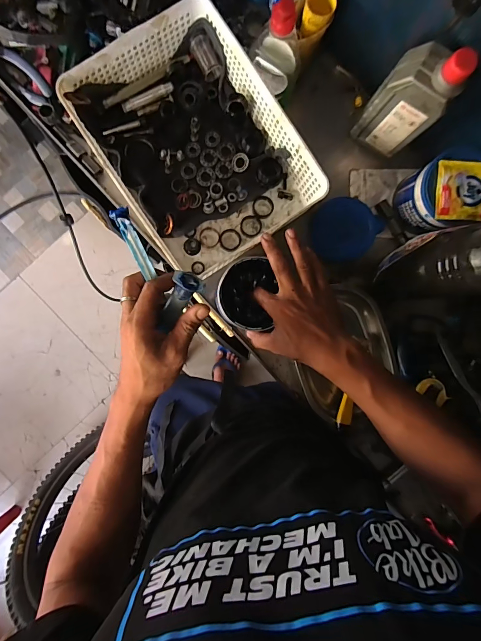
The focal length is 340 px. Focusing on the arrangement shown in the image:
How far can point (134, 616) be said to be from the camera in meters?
0.21

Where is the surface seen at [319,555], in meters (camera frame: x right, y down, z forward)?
(0.053, 0.158, 0.229)

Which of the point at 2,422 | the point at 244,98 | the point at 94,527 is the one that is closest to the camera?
the point at 94,527

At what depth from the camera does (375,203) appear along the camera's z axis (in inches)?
22.42

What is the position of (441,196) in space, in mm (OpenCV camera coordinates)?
(279, -172, 484)

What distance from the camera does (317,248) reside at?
57.0 centimetres

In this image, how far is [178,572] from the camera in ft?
0.77

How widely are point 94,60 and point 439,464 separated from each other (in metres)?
0.66

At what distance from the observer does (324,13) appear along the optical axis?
468 millimetres

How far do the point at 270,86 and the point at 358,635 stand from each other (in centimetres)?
60.2

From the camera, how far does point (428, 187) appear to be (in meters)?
0.49

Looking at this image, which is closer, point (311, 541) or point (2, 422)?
point (311, 541)

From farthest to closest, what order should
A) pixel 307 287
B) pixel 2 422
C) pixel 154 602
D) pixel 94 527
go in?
pixel 2 422 → pixel 307 287 → pixel 94 527 → pixel 154 602

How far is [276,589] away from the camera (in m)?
0.21

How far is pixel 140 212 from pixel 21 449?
1.25m

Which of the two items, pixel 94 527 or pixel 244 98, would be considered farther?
pixel 244 98

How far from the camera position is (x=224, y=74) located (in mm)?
520

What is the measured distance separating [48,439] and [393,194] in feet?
4.72

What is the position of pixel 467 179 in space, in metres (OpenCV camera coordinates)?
(0.313, -0.195, 0.485)

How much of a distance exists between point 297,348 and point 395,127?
34.7 cm

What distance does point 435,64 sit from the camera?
0.41m

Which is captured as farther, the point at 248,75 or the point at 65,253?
the point at 65,253

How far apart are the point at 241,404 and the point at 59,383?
107.6 centimetres
